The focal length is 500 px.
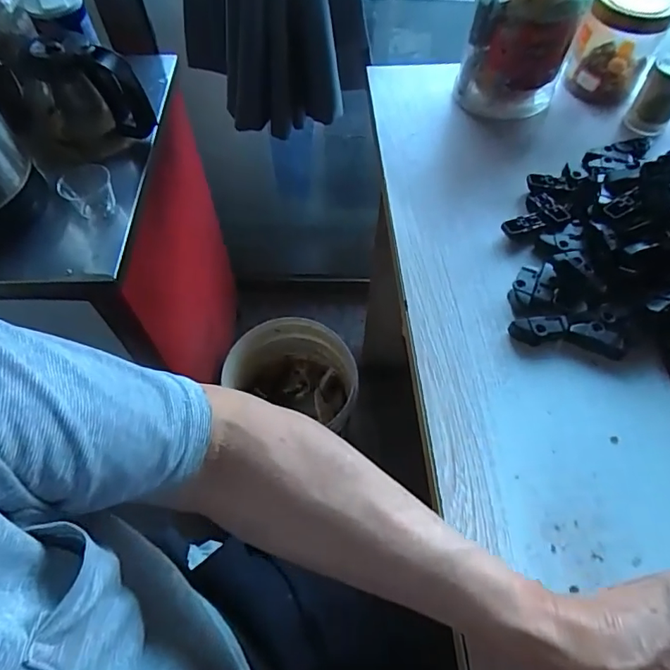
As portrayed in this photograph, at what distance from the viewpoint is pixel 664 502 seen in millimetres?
357

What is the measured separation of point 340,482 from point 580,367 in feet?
0.754

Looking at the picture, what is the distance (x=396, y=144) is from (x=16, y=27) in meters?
0.465

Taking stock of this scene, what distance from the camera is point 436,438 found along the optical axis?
0.382 metres

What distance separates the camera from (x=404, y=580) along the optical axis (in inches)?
11.61

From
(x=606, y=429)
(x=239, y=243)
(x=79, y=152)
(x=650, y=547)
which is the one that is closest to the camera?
(x=650, y=547)

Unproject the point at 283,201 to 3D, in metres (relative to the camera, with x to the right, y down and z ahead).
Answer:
(-0.147, -0.383, 1.391)

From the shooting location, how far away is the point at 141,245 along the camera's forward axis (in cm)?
98.3

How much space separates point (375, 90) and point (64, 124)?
37.1 cm

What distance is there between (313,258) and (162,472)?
1.362m

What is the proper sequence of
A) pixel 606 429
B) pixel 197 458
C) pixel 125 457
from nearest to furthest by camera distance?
pixel 125 457
pixel 197 458
pixel 606 429

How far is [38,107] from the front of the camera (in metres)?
0.599

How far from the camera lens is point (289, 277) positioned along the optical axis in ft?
4.352

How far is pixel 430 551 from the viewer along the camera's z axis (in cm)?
28.8

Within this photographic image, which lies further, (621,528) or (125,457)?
(621,528)

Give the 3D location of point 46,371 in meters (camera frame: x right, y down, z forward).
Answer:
(-0.144, 0.018, 0.249)

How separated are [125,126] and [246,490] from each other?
1.595 feet

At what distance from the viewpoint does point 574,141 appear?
57.2 cm

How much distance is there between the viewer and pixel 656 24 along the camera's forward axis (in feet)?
1.658

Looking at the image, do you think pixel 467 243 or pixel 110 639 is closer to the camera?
pixel 110 639

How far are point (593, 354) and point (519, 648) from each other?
0.764 ft

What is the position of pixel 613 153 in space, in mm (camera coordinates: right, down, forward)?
(292, -191, 510)

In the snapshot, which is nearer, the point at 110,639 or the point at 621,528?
the point at 110,639
